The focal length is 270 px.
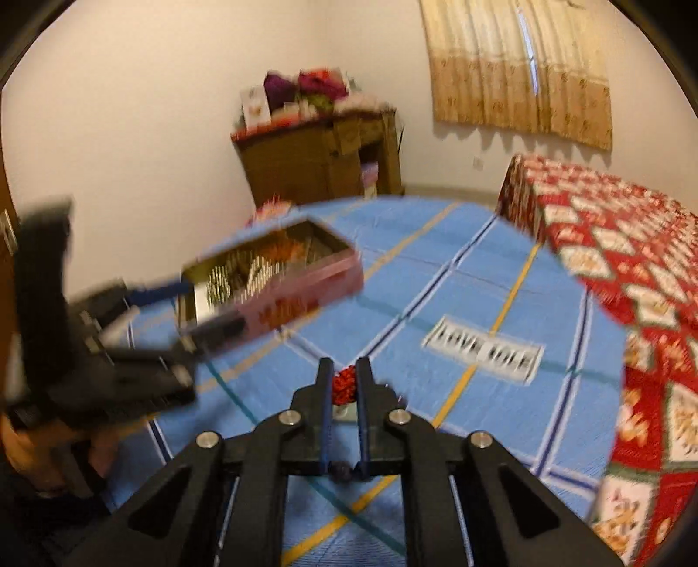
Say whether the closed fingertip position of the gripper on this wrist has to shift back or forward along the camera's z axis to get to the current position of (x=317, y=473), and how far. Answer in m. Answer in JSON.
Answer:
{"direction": "back", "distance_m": 0.064}

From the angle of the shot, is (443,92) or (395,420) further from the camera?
(443,92)

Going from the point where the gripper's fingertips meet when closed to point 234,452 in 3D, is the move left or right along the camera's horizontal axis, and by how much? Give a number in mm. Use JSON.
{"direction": "left", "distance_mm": 33}

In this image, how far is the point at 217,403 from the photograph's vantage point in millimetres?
191

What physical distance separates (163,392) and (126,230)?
1174 mm

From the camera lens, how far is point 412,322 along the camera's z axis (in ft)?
0.766

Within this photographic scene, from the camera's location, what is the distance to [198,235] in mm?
1207

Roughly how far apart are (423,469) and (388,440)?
18 mm

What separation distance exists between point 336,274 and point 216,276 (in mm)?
168

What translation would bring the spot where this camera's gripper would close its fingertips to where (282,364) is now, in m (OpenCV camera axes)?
(-0.051, 0.021, 0.093)

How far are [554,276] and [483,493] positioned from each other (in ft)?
0.900

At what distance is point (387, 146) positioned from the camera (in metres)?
1.712

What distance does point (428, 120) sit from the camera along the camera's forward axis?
1.691m

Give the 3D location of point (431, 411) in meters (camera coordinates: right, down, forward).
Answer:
(0.061, 0.077, 0.162)

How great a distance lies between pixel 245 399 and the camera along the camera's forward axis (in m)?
0.193

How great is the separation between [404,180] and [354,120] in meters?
1.100

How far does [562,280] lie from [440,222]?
201mm

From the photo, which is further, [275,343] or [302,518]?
[275,343]

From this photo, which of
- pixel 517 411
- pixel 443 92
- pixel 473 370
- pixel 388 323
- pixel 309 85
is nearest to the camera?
pixel 517 411

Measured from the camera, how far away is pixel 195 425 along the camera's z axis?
0.565 ft

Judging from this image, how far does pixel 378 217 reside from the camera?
419mm

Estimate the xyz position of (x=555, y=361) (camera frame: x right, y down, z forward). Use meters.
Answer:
(0.159, 0.048, 0.148)

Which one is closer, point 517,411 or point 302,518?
point 302,518

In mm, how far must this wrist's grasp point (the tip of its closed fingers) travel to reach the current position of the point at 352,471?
67

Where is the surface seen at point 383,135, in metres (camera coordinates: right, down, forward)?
(0.304, -1.151, 1.636)

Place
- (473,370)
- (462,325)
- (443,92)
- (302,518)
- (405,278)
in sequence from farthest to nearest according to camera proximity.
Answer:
(443,92)
(405,278)
(462,325)
(473,370)
(302,518)

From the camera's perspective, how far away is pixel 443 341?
0.683ft
